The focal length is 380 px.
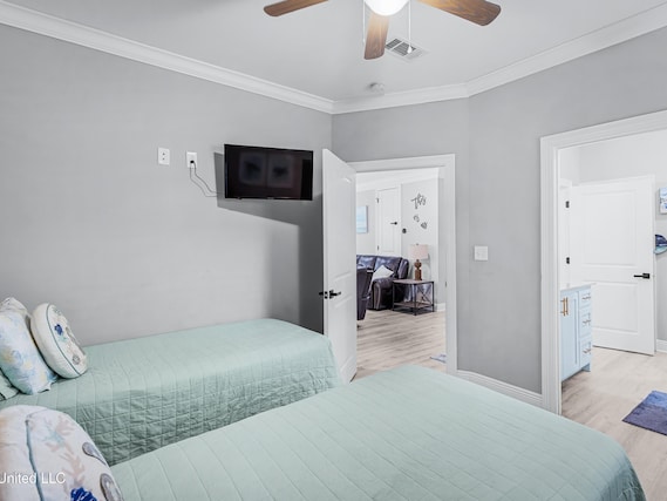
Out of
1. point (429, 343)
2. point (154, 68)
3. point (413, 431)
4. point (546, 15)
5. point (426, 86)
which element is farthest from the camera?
point (429, 343)

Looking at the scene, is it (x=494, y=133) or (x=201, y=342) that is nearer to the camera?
(x=201, y=342)

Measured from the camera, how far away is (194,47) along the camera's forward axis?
2595 mm

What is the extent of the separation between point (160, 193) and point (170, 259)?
48 cm

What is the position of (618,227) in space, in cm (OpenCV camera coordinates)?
(323, -27, 424)

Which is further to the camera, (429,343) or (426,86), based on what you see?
(429,343)

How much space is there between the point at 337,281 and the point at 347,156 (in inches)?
50.0

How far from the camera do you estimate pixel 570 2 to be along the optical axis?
2058 mm

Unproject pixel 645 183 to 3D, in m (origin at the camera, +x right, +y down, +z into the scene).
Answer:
(3.37, -0.72, 4.04)

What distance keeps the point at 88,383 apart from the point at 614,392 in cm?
377

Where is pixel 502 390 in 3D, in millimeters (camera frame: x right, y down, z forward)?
(1373, 1133, 3047)

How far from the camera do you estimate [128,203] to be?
2.57 meters

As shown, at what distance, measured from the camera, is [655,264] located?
4.17 metres

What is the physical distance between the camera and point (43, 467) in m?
0.74

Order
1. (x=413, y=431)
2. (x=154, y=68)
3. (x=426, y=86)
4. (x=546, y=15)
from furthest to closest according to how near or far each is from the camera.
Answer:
(x=426, y=86), (x=154, y=68), (x=546, y=15), (x=413, y=431)

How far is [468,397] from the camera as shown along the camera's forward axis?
1562 millimetres

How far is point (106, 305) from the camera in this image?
98.2 inches

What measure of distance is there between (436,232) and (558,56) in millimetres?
4203

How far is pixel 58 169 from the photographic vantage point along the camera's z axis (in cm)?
232

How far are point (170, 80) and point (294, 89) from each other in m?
1.04

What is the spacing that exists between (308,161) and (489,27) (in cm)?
163

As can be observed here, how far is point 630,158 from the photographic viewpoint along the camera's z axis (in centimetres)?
434
